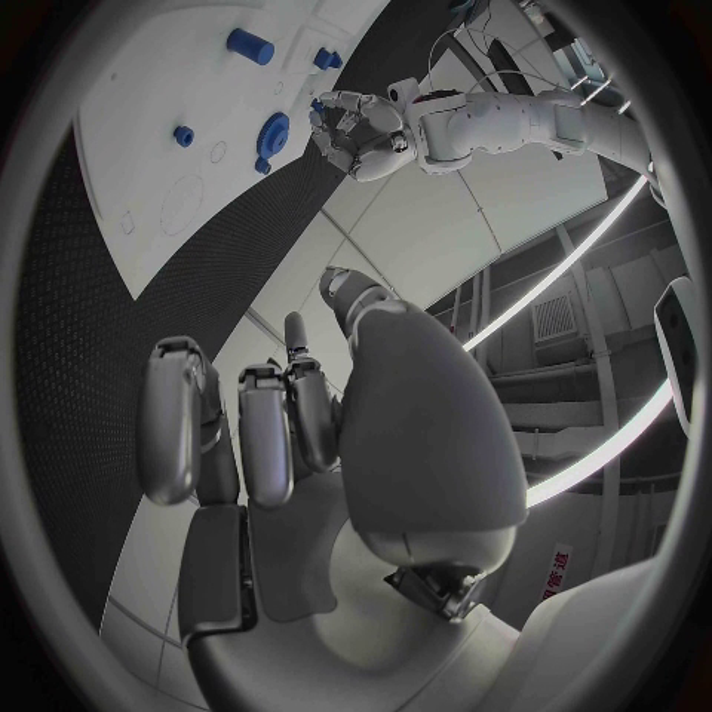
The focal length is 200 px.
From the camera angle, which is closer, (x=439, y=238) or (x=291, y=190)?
(x=291, y=190)

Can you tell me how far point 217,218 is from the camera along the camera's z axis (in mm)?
244

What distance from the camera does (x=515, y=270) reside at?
9.598 ft

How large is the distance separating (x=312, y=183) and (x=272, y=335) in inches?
35.96

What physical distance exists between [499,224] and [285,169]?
167.6cm

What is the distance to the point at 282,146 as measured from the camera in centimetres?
23.0

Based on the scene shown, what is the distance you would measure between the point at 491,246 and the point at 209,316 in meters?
1.916

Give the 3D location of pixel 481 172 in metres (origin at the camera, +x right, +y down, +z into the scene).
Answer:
(0.959, -1.073, 1.040)

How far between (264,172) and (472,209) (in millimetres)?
1605

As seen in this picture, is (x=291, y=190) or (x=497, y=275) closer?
(x=291, y=190)

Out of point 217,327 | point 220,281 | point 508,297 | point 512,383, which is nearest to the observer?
point 220,281

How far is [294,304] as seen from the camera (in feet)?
4.331

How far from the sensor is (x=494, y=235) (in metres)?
1.278

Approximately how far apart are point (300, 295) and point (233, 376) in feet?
2.101

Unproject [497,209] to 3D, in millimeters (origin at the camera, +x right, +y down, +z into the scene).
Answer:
(1152, -912, 1151)

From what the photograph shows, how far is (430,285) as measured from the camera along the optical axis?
1.582 meters

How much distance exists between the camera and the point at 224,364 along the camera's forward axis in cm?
119.5

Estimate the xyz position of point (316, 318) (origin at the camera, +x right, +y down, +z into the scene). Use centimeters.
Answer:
(-23.7, -20.3, 135.3)

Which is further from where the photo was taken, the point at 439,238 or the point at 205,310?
the point at 439,238

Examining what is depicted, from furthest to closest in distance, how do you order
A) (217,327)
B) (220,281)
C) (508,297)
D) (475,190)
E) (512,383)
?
(508,297)
(512,383)
(475,190)
(217,327)
(220,281)

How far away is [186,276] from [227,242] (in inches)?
4.45

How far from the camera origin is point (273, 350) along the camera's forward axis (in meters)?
1.312

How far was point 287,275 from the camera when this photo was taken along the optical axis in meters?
1.268
